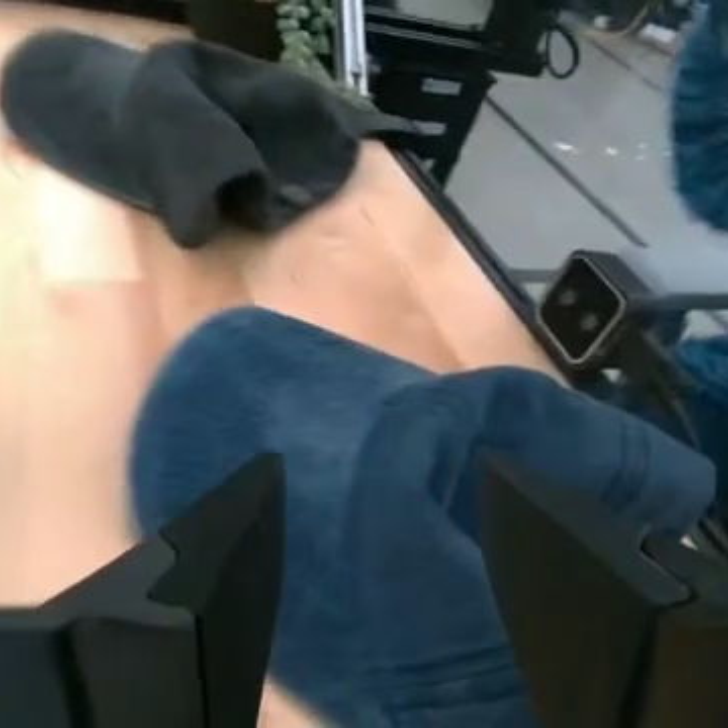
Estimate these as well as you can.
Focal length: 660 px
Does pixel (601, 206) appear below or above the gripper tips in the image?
Pixel (601, 206) appears above the gripper tips in the image.
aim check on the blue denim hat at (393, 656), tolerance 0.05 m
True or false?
False.
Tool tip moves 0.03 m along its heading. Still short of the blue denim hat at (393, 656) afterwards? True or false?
True.
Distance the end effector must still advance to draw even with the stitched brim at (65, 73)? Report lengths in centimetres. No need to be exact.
Measured along the approach axis, the fingertips are short of the stitched brim at (65, 73) by 32 cm.
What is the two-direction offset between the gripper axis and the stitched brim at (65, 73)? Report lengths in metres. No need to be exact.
The alignment correction needed for the stitched brim at (65, 73) in the gripper frame is 0.16 m to the left and 0.09 m up.
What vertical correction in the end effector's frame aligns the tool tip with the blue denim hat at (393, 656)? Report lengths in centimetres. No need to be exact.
For the arm to point straight at the blue denim hat at (393, 656), its up/down shift in the gripper's own frame is 8 cm down.
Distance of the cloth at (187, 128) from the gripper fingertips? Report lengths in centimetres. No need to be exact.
The gap from the gripper tips to the cloth at (187, 128) is around 29 cm.
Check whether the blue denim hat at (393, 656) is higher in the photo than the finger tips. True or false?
False.
